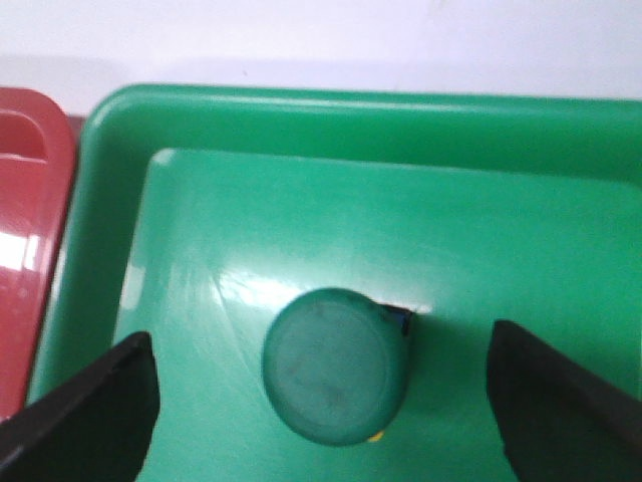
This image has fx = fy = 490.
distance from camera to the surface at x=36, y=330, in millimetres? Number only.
191
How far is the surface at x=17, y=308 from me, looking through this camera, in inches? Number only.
7.7
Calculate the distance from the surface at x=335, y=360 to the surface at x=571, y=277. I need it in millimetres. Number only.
109
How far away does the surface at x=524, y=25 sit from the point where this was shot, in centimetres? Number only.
19.1
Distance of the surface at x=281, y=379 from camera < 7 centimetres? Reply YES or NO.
NO
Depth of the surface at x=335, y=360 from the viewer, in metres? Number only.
0.114
